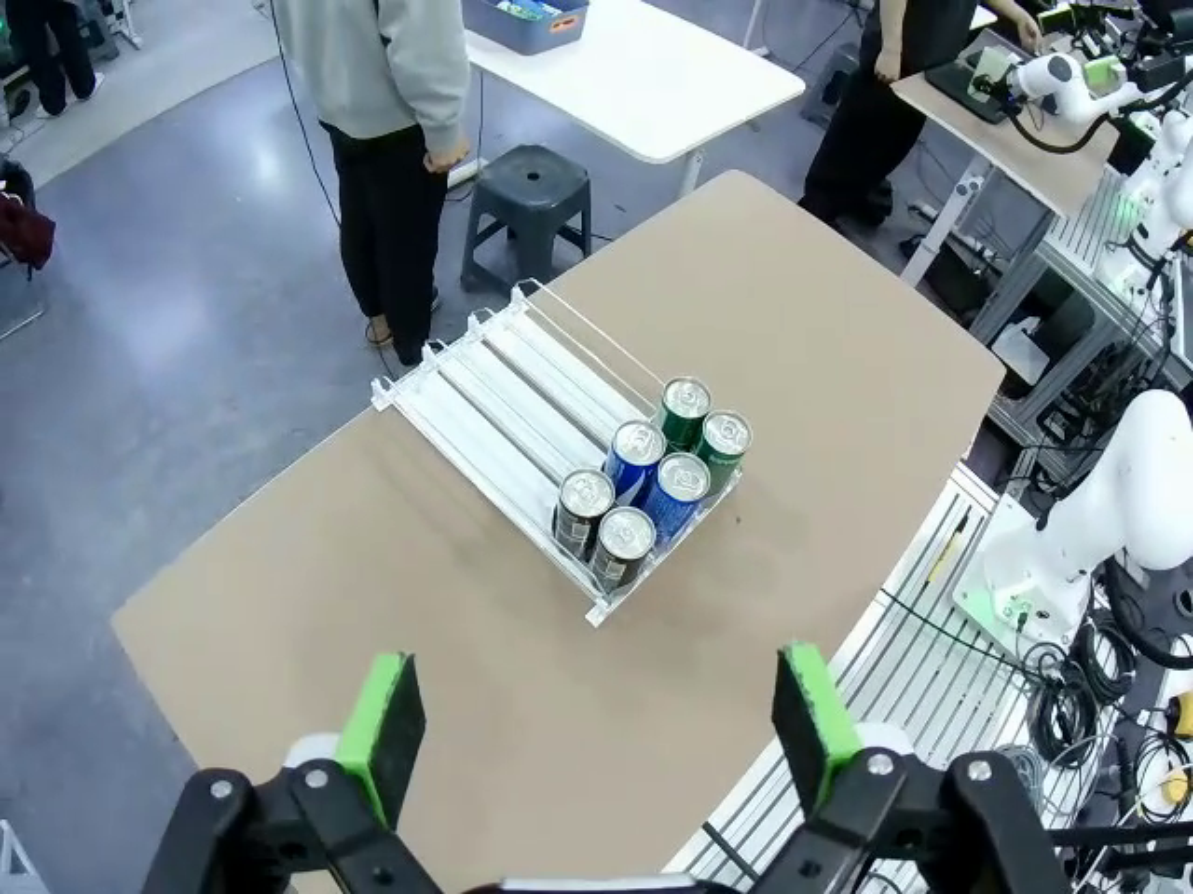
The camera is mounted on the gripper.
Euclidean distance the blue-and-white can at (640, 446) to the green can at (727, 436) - 3.5 inches
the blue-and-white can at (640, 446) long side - 2.8 inches
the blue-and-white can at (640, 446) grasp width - 1.8 inches
